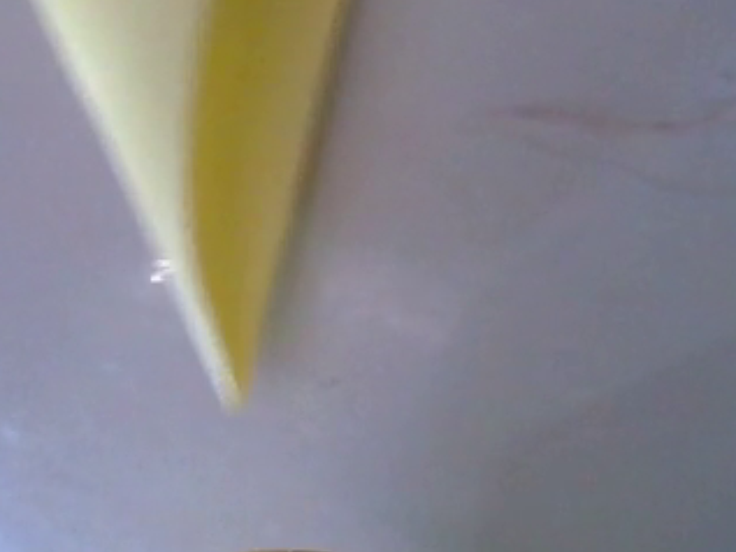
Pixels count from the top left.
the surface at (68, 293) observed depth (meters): 0.120
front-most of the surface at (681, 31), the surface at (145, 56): surface at (681, 31)
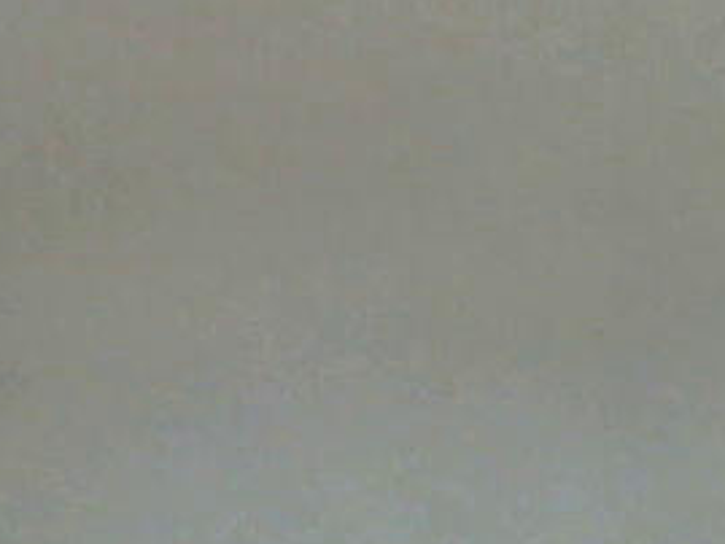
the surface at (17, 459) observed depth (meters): 0.124
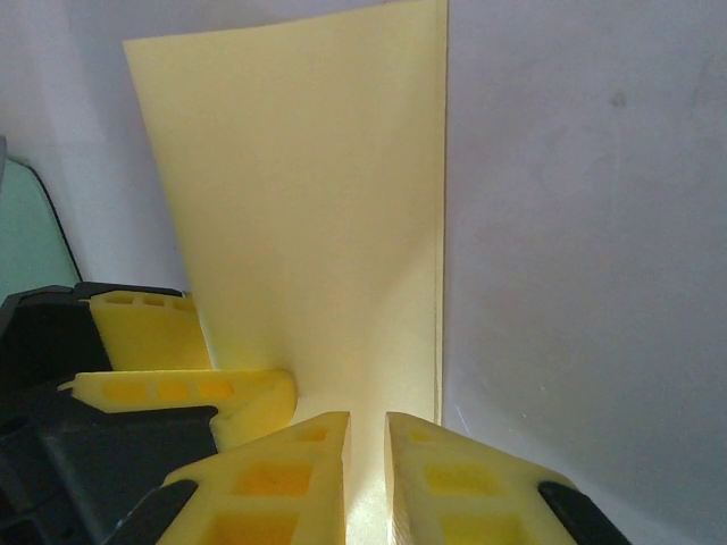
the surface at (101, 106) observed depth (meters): 0.201
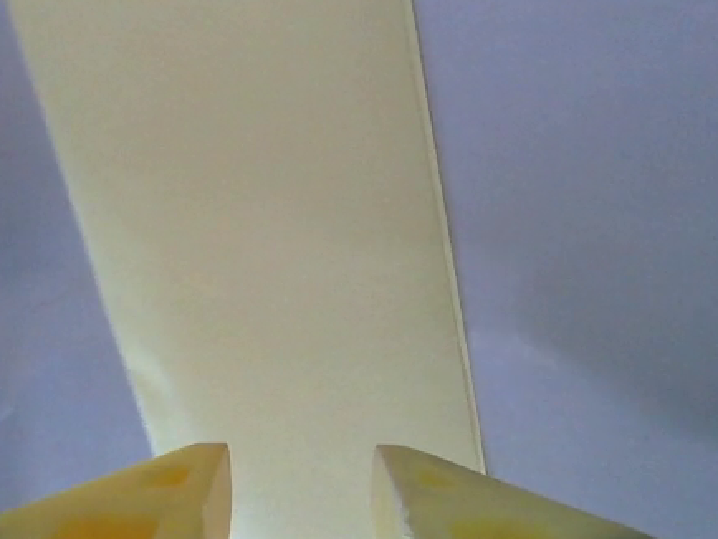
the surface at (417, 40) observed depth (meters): 0.098
